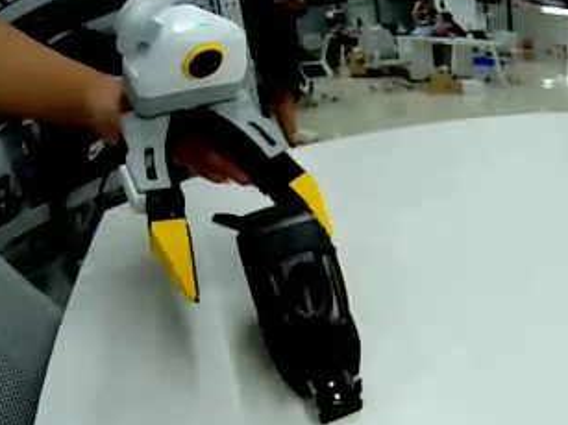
Prompt: Can you tell how far the tape measure at (298,298) is from the camera?
A) 11.7 cm
B) 7.5 cm
C) 18.1 cm
Response: C

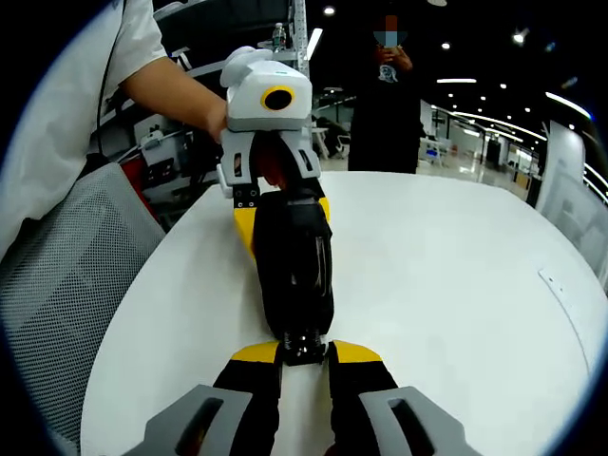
Prompt: Can you tell how far the spot at pixel (447,127) is from the camera?
A) 210.7 cm
B) 372.7 cm
Response: B

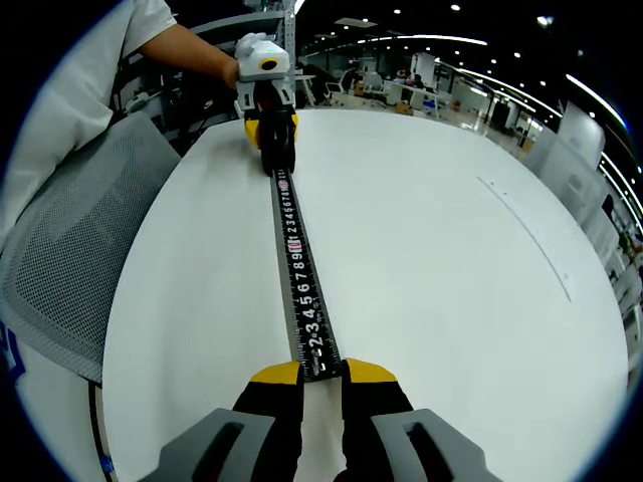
Prompt: Can you tell how far the blade at (299,272) is from the camera?
A) 30.0 cm
B) 16.1 cm
C) 55.8 cm
D) 103.7 cm
Response: B

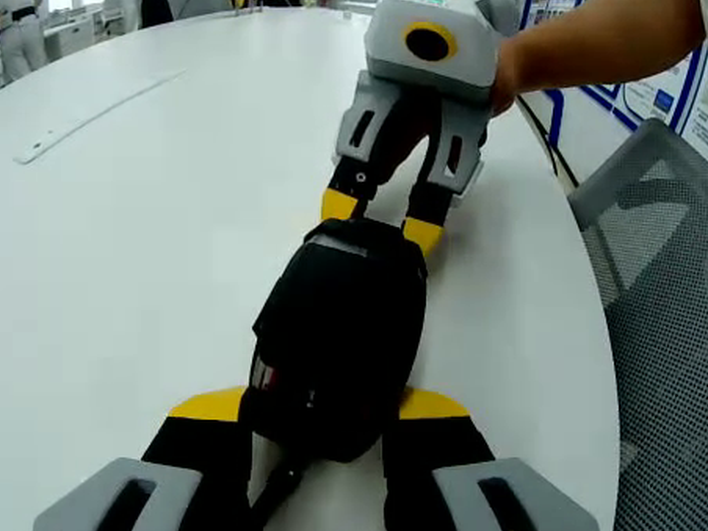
Prompt: Can you tell how far the case at (339,328) is from the camera?
A) 4.8 cm
B) 8.2 cm
C) 2.8 cm
Response: B

